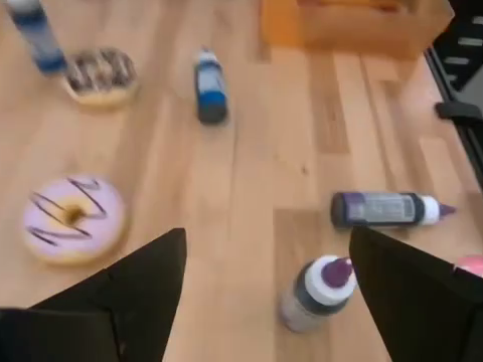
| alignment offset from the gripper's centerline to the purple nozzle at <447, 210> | 0.189 m right and 0.077 m down |
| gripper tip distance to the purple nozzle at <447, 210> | 0.280 m |
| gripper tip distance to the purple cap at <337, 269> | 0.093 m |
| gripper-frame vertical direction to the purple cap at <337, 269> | down |
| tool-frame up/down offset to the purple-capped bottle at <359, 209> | 0.067 m down |
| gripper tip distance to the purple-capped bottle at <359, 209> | 0.208 m |
